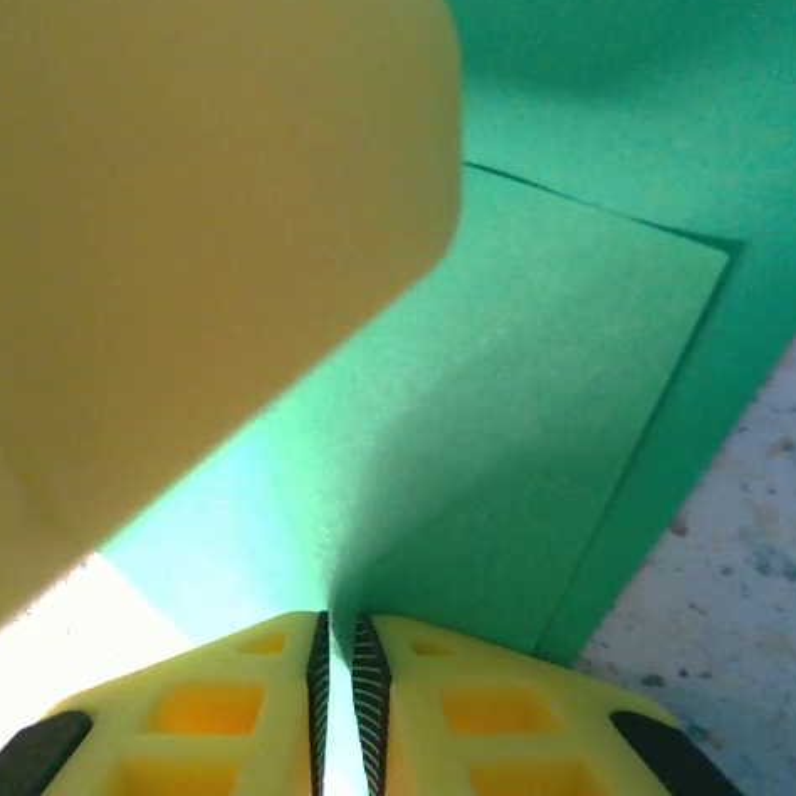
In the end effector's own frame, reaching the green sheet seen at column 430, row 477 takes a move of 1.0 centimetres to the right, 2.8 centimetres up and 0.1 centimetres back.
